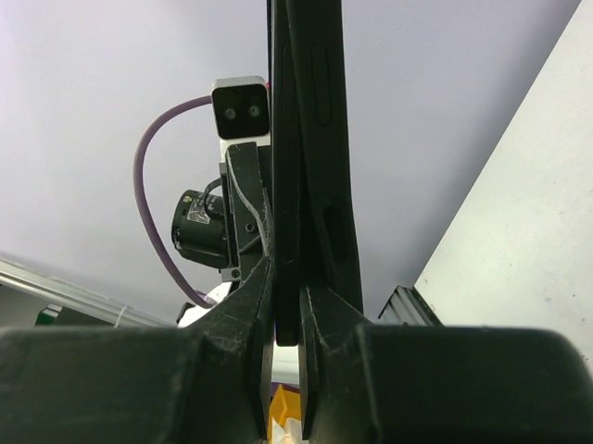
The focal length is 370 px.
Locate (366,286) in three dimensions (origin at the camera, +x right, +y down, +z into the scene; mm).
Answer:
(160, 146, 814)

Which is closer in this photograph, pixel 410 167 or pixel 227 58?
pixel 227 58

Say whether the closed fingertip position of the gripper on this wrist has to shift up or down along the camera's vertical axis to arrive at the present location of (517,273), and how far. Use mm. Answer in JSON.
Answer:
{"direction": "down", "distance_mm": 56}

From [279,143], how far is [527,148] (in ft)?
2.080

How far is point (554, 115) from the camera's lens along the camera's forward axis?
22.24 inches

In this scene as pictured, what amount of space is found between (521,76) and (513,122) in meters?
0.111

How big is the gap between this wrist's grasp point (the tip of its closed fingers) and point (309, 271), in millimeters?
32

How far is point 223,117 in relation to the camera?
10.89 inches

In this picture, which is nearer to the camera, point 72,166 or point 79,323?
point 72,166

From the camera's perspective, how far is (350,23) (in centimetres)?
65.3

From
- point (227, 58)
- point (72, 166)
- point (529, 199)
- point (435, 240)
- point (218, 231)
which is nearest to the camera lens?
point (218, 231)

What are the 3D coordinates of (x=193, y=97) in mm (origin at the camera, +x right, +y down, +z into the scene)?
(-183, -223, 657)

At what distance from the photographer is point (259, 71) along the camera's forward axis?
2.116ft

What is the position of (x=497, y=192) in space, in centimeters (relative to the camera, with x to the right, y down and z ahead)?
(34.9, -4.8, 62.4)

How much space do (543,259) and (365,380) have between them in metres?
0.554

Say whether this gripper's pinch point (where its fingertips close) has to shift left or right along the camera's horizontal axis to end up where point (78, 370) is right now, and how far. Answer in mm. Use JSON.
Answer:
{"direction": "left", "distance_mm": 16}

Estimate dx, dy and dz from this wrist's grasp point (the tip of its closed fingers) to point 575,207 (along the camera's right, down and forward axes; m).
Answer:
(0.365, -0.036, 0.314)

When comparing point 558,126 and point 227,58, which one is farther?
point 227,58

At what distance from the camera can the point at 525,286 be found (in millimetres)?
491

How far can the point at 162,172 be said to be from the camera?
69.8cm

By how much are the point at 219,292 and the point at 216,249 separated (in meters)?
0.127

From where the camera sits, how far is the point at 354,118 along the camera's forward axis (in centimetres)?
70.3

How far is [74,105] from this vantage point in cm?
65.2

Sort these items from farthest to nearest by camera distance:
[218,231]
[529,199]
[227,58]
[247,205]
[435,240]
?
[435,240], [227,58], [529,199], [218,231], [247,205]

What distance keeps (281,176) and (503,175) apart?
64.0 centimetres

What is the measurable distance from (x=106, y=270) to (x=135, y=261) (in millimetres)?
68

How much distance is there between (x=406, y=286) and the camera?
0.815 m
